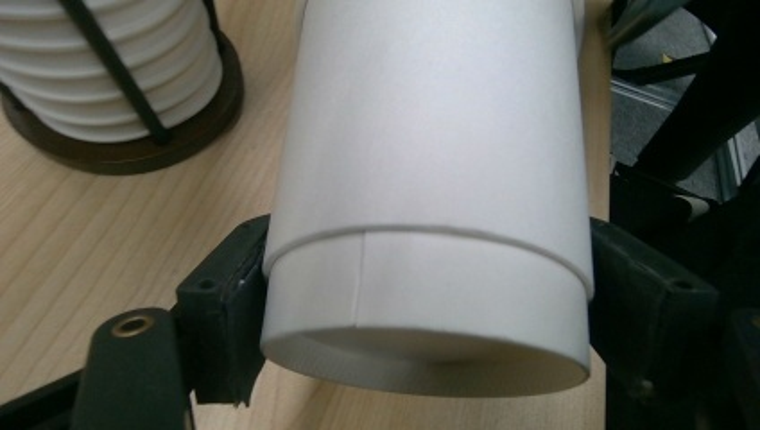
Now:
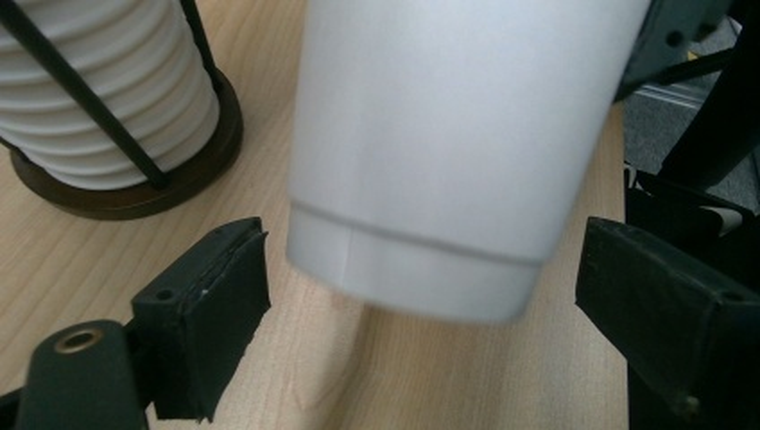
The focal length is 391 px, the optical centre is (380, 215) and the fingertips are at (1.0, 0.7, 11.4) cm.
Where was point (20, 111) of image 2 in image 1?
[23, 50]
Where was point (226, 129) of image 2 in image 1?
[228, 90]
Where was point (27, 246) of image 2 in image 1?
[20, 196]
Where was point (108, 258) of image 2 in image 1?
[106, 213]
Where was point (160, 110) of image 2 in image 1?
[168, 62]
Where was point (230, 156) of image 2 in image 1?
[231, 118]
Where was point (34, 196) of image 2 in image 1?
[28, 145]
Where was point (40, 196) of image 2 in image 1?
[34, 145]
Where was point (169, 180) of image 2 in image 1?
[171, 136]
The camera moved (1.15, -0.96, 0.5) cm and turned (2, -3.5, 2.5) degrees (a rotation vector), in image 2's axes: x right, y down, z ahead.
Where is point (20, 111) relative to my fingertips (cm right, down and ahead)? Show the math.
Match in image 1: (23, 50)
Lens distortion: small
With the camera's turn undone = (23, 50) rotated by (-2, 3.5, -2.5) degrees = (63, 88)
Disparity in x = 63 − 20 = 43 px
Pixels from centre = 63 − 380 = -317 px
Depth = (focal length × move right − pixels from centre × move ahead) ÷ disparity = (391 × 1.15 − (-317) × 0.5) ÷ 43 = (449.65 − (-158.5)) ÷ 43 = 608.15 ÷ 43 = 14.1 cm
Right of the camera = (x − centre x) × depth ÷ focal length = (20 − 380) × 14.1 ÷ 391 = -13.0 cm
Down from the camera = (y − centre y) × depth ÷ focal length = (111 − 215) × 14.1 ÷ 391 = -3.8 cm
Offset = (right, down, depth) − fingertips = (-13.0, -3.8, 14.1) − (1.0, 0.7, 11.4) = (-14.0, -4.5, 2.7) cm
Is that point where the fingertips would close? no
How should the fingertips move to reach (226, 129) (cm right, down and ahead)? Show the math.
Match in image 1: (228, 90)
Lens distortion: small
With the camera's turn undone = (228, 90) rotated by (-2, 3.5, -2.5) degrees = (251, 113)
Disparity in x = 251 − 226 = 25 px
Pixels from centre = 251 − 380 = -129 px
Depth = (focal length × move right − pixels from centre × move ahead) ÷ disparity = (391 × 1.15 − (-129) × 0.5) ÷ 25 = (449.65 − (-64.5)) ÷ 25 = 514.15 ÷ 25 = 20.6 cm
Right of the camera = (x − centre x) × depth ÷ focal length = (226 − 380) × 20.6 ÷ 391 = -8.1 cm
Down from the camera = (y − centre y) × depth ÷ focal length = (129 − 215) × 20.6 ÷ 391 = -4.5 cm
Offset = (right, down, depth) − fingertips = (-8.1, -4.5, 20.6) − (1.0, 0.7, 11.4) = (-9.1, -5.2, 9.2) cm
Is that point where the fingertips would close? no
